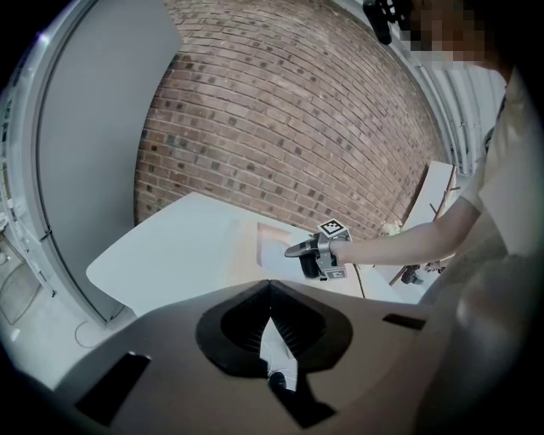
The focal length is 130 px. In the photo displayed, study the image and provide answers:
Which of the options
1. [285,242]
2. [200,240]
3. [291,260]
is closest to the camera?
[200,240]

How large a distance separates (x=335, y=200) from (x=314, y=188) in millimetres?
184

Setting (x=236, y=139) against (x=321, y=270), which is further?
(x=236, y=139)

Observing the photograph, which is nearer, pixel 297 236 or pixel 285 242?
pixel 285 242

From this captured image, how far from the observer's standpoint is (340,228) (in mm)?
335

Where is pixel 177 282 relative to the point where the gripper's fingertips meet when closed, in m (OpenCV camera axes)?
(-0.196, 0.081, 0.101)

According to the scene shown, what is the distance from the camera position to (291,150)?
2.091ft

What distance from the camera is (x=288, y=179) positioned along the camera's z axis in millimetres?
701

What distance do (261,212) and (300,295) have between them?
68.6cm

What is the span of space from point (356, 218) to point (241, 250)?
952 millimetres

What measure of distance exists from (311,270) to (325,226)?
0.444 feet

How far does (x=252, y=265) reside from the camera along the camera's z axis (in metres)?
0.277

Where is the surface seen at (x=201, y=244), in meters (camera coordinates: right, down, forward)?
(-0.199, 0.080, 0.342)

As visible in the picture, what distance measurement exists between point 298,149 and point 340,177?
12.90 inches

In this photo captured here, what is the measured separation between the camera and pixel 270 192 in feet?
2.345

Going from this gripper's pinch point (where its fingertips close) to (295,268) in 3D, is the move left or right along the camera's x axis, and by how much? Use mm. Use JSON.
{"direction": "right", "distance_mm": 81}

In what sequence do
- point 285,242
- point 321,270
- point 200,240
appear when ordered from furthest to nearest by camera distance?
point 285,242 → point 200,240 → point 321,270

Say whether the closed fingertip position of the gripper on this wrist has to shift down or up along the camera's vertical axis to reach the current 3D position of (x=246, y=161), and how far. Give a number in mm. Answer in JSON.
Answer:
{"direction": "up", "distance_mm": 338}

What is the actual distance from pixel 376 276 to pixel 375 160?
78.5 centimetres

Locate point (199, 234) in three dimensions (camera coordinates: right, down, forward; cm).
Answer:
(-22.3, 5.5, 37.6)

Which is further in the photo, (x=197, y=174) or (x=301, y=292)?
(x=197, y=174)

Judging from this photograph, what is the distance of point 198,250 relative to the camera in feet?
1.040

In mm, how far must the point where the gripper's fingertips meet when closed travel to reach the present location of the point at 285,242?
458

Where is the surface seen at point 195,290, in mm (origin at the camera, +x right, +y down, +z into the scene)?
(-150, 149, 219)

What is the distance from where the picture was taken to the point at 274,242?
52.5 centimetres

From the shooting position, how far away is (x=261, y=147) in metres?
0.611

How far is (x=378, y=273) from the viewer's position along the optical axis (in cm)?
66.9
